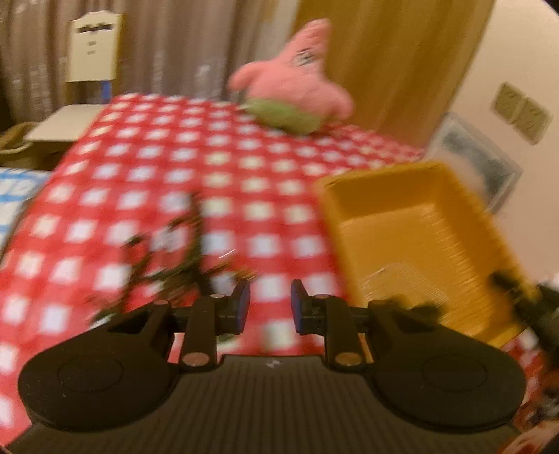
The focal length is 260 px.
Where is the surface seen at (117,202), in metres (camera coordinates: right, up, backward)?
(-0.188, 0.023, -0.276)

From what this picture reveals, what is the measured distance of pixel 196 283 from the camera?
0.762 ft

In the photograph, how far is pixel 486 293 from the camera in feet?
0.763

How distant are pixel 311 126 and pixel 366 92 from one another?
0.211 meters

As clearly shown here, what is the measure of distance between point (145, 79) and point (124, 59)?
181mm

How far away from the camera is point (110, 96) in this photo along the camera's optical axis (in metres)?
1.105

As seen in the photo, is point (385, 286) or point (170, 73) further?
point (170, 73)

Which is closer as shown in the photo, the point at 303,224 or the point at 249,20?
the point at 303,224

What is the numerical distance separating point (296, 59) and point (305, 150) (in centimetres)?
17.9

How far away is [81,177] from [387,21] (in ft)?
2.164

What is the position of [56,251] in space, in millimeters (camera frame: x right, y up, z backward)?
(-232, -32, -206)

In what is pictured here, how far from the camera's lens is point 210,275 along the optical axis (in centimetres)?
24.9

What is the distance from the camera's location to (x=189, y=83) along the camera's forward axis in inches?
48.23

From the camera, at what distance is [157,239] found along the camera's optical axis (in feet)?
0.851

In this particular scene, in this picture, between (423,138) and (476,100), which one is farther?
(423,138)

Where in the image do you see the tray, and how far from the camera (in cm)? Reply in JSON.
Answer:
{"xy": [412, 224], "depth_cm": 33.7}

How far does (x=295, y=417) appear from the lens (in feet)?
0.135

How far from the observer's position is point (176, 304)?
0.711ft
